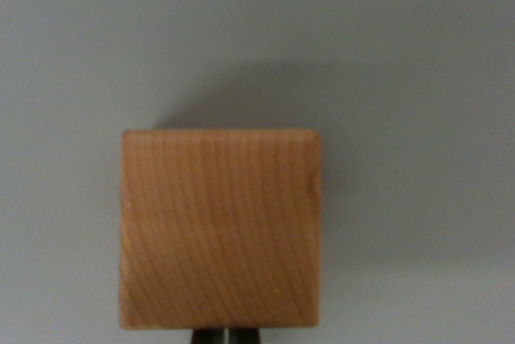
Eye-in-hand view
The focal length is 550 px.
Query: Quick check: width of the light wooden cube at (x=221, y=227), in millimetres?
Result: 43 millimetres.
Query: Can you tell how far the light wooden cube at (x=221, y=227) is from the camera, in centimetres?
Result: 11.8 centimetres.
